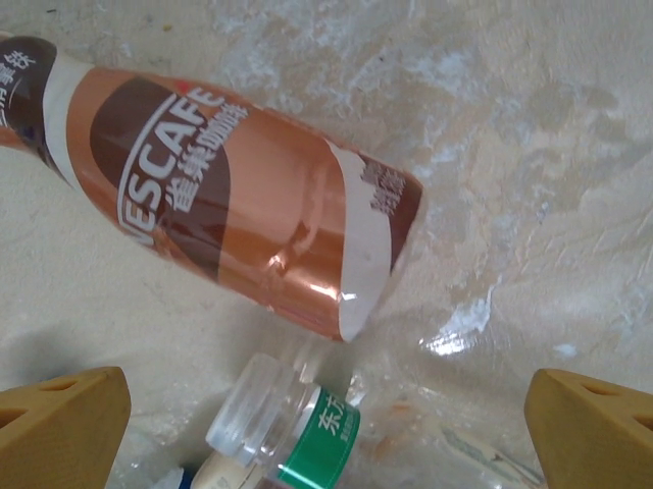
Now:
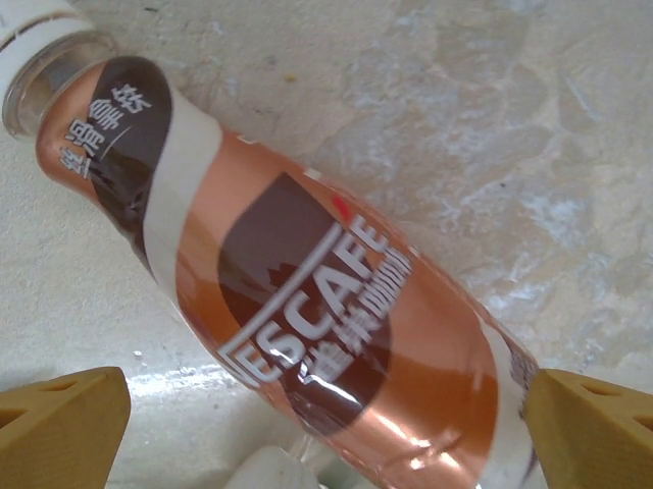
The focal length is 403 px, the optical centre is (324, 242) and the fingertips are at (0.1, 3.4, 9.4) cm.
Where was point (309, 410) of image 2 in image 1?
[191, 244]
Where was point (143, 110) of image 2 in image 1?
[29, 65]
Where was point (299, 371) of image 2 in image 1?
[165, 209]
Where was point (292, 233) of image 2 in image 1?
[138, 108]
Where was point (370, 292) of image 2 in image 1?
[206, 134]
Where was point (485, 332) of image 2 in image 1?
[335, 153]
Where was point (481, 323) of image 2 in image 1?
[331, 147]
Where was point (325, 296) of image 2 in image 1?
[166, 143]
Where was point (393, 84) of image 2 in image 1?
[250, 2]
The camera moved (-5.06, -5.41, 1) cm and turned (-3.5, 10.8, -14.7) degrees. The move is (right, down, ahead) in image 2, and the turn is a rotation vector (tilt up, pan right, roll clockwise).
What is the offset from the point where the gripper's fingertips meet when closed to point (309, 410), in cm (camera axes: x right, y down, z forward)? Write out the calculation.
Same point in image 1: (191, 244)
Lens distortion: small
With the camera's turn undone = (191, 244) rotated by (3.5, -10.8, 14.7) degrees = (108, 171)
Shift in y = 171 − 410 = -239 px
Pixels from centre = 171 − 242 = -71 px
Depth = (focal length × move down − pixels from centre × move ahead) ÷ shift = (403 × (-5.41) − (-71) × 1) ÷ (-239) = (-2180.23 − (-71)) ÷ (-239) = -2109.23 ÷ (-239) = 8.8 cm
Right of the camera = (x − centre x) × depth ÷ focal length = (309 − 324) × 8.8 ÷ 403 = -0.3 cm
Down from the camera = (y − centre y) × depth ÷ focal length = (410 − 242) × 8.8 ÷ 403 = 3.7 cm
Offset = (right, down, depth) − fingertips = (-0.3, 3.7, 8.8) − (0.1, 3.4, 9.4) = (-0.4, 0.3, -0.6) cm
Between the fingers? yes
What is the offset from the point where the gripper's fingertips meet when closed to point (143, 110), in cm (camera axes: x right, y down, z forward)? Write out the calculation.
Same point in image 1: (29, 65)
Lens distortion: small
With the camera's turn undone = (29, 65) rotated by (3.5, -10.8, 14.7) degrees = (-48, -95)
Shift in y = -95 − 110 = -205 px
Pixels from centre = -95 − 242 = -337 px
Depth = (focal length × move down − pixels from centre × move ahead) ÷ shift = (403 × (-5.41) − (-337) × 1) ÷ (-205) = (-2180.23 − (-337)) ÷ (-205) = -1843.23 ÷ (-205) = 9.0 cm
Right of the camera = (x − centre x) × depth ÷ focal length = (143 − 324) × 9.0 ÷ 403 = -4.0 cm
Down from the camera = (y − centre y) × depth ÷ focal length = (110 − 242) × 9.0 ÷ 403 = -2.9 cm
Offset = (right, down, depth) − fingertips = (-4.0, -2.9, 9.0) − (0.1, 3.4, 9.4) = (-4.1, -6.3, -0.4) cm
Between the fingers? no
